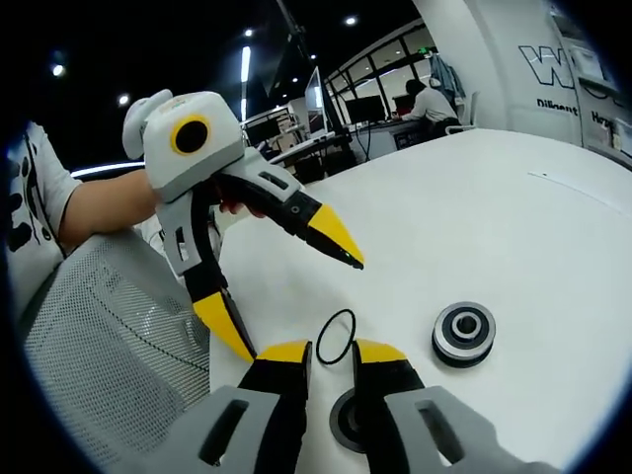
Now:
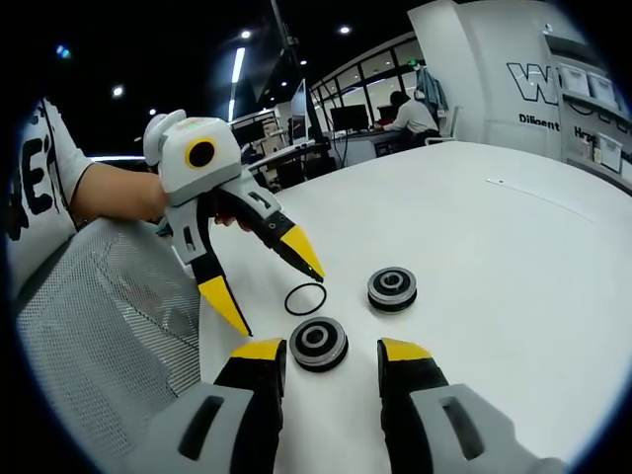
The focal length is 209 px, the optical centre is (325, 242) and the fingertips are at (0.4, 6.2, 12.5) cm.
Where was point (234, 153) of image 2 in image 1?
[233, 132]
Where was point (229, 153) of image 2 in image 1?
[227, 132]
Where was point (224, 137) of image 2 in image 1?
[219, 113]
